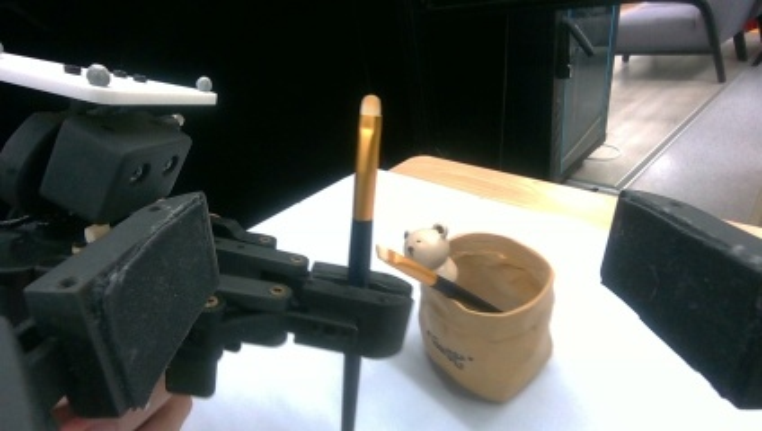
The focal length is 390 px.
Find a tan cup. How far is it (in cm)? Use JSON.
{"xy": [487, 347], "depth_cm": 21.0}
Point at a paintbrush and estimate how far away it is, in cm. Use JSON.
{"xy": [403, 264], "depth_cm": 18.5}
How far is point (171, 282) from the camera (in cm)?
7.1
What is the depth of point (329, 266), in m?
0.159
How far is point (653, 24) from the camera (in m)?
2.617
